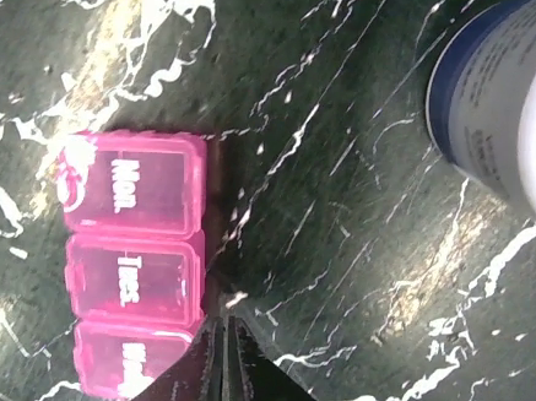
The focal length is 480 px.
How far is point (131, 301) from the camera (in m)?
0.143
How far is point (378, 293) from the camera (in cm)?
15.9
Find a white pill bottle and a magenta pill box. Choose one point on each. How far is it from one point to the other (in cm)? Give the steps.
White pill bottle: at (524, 88), depth ≈ 7.9 cm
Magenta pill box: at (131, 189), depth ≈ 13.0 cm
Gap in the image plane ≈ 7.6 cm
Depth gap = 13.0 − 7.9 = 5.1 cm
Total distance = √(gap in the image plane² + depth gap²) = √(7.6² + 5.1²) = 9.2 cm
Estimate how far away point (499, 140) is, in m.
0.087
